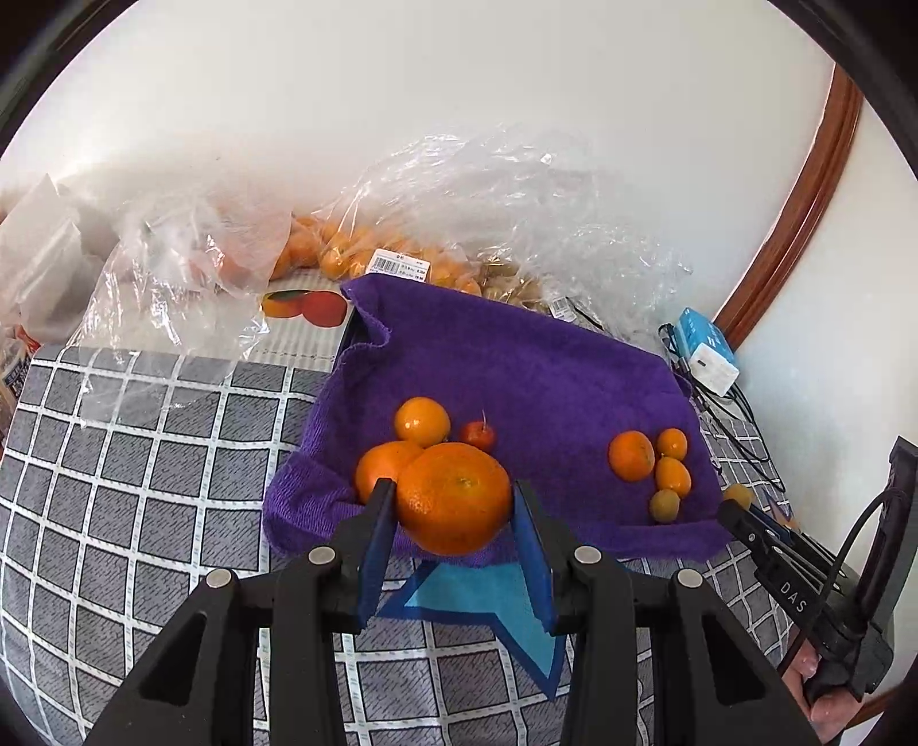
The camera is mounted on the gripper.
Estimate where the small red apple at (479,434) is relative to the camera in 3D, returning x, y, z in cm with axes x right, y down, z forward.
(1.7, 2.3, 22.4)

